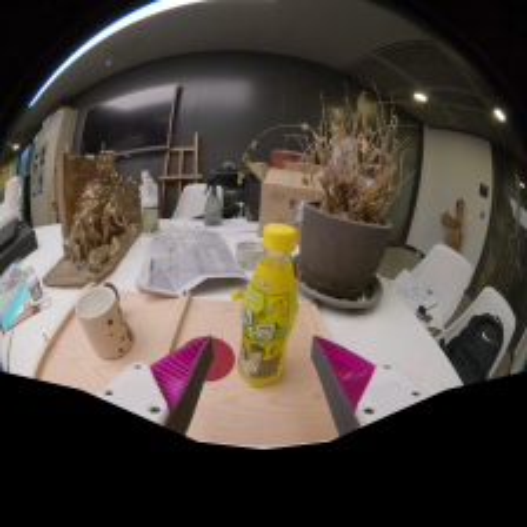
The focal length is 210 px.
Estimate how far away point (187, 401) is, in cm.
8.6
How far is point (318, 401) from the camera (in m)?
0.24
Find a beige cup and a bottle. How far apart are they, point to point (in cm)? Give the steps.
Beige cup: pixel (107, 321), depth ~ 22.8 cm
Bottle: pixel (269, 299), depth ~ 19.5 cm
Offset in the image plane ~ 24.3 cm
Depth offset = 22.8 - 19.5 = 3.3 cm
Straight-line distance = sqrt(offset in the image plane**2 + depth offset**2) = sqrt(24.3**2 + 3.3**2) = 24.5 cm
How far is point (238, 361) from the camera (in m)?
0.27
